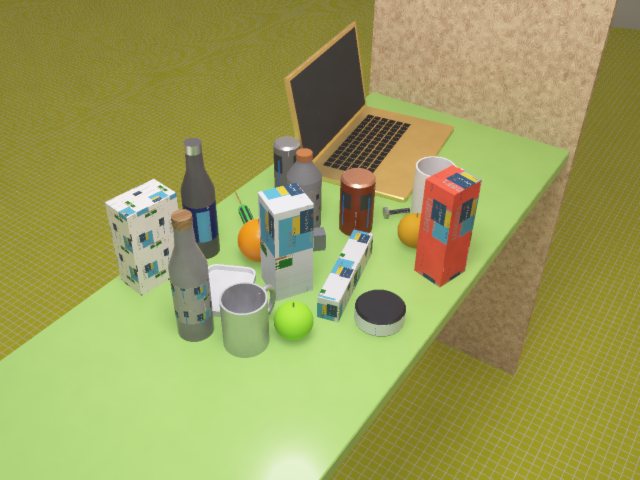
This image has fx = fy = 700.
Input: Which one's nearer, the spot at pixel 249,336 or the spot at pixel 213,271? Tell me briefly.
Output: Closer: the spot at pixel 249,336
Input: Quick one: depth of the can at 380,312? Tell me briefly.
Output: Approximately 1.1 meters.
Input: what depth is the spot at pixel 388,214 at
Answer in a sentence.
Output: I'd say 1.4 meters.
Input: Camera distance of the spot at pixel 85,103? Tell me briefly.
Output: About 3.4 meters from the camera.
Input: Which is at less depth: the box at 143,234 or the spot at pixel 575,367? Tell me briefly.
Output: The box at 143,234, I think.
